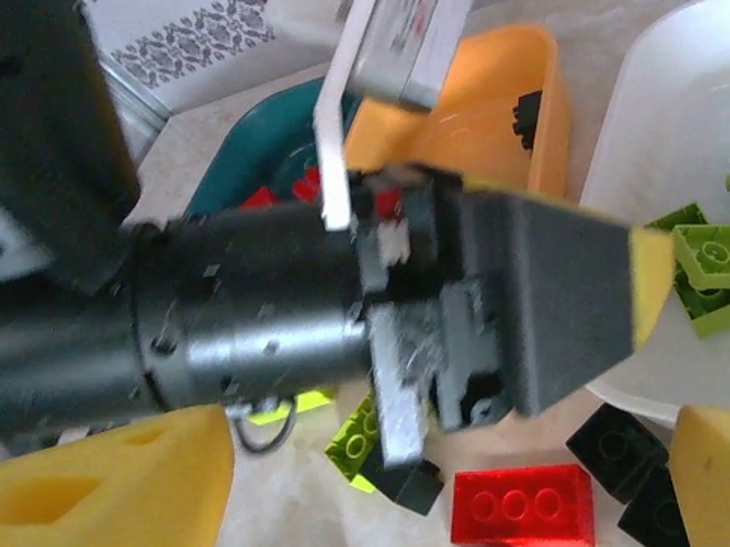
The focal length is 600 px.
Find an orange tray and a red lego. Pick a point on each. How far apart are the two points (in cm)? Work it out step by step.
Orange tray: pixel (467, 136), depth: about 47.3 cm
Red lego: pixel (525, 508), depth: about 26.9 cm
Difference in the image plane: about 19.6 cm
Depth difference = 47.3 - 26.9 = 20.4 cm
Distance = sqrt(difference in the image plane^2 + depth difference^2) = sqrt(19.6^2 + 20.4^2) = 28.3 cm
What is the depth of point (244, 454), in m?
0.405
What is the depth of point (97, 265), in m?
0.136
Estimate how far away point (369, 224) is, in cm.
14.7
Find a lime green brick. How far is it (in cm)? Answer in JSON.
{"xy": [723, 257], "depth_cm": 27.7}
